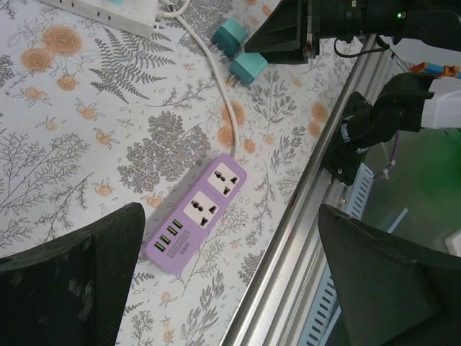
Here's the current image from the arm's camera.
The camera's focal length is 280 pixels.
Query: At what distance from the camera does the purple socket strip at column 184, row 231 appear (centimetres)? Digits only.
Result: 32.1
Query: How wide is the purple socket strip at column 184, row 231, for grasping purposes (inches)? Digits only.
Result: 2.1
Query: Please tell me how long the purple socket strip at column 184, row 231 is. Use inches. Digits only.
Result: 6.2
